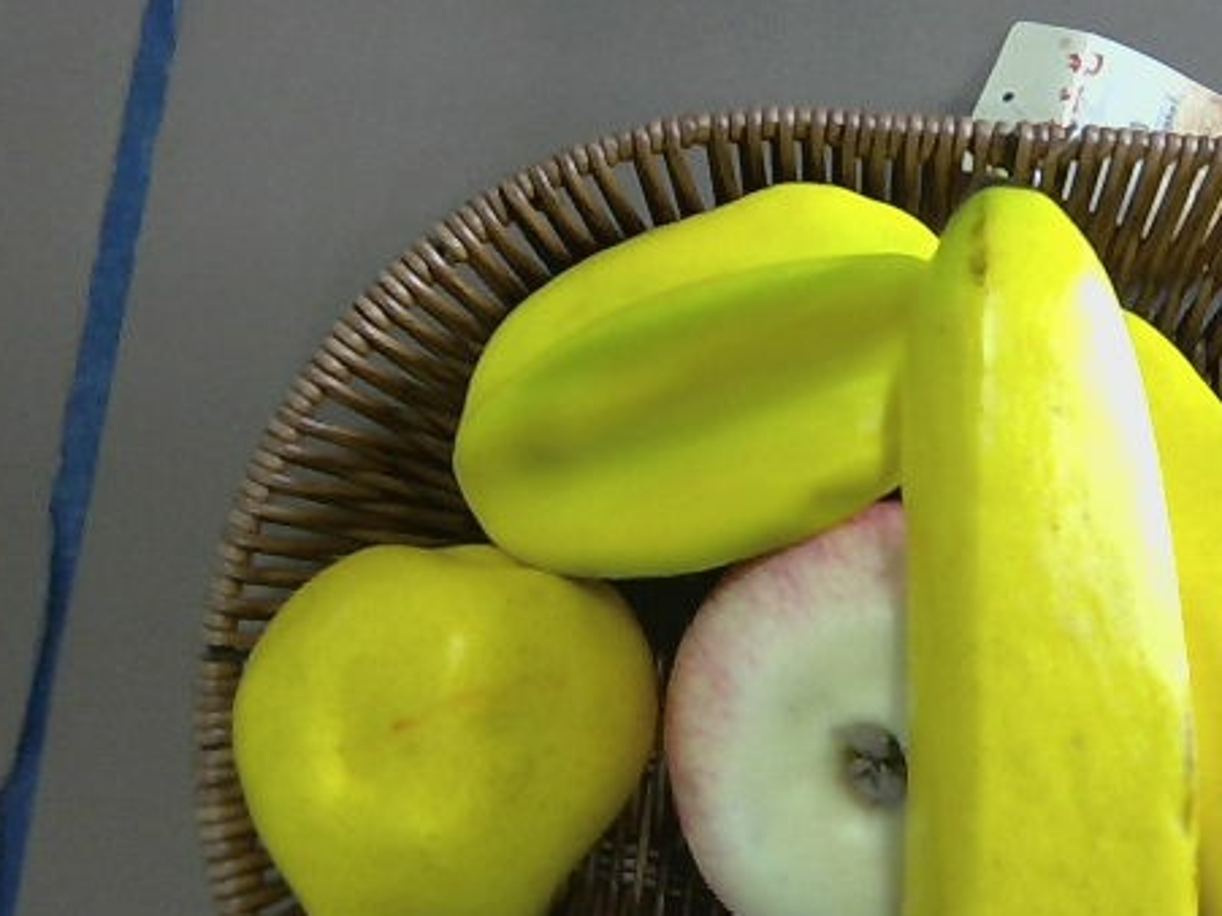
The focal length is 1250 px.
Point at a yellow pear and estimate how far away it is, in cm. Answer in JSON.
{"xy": [445, 703], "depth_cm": 20.1}
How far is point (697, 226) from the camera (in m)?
0.240
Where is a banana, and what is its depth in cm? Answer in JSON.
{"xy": [1047, 676], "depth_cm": 17.1}
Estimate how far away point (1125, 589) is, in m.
0.174
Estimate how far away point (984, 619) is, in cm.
17.5
